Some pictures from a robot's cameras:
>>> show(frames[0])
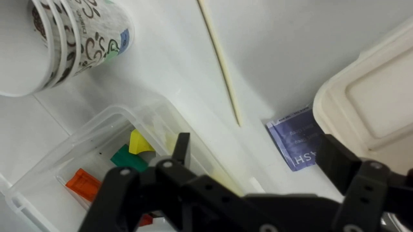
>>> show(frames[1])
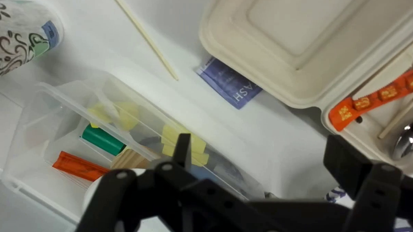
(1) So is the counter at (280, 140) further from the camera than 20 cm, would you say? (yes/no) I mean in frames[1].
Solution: Yes.
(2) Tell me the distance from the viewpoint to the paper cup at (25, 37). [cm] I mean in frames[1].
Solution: Roughly 27.7 cm.
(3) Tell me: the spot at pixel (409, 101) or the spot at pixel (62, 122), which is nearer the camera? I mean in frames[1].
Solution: the spot at pixel (409, 101)
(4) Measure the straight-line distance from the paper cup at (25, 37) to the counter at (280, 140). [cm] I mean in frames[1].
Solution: It comes to 33.0 cm.
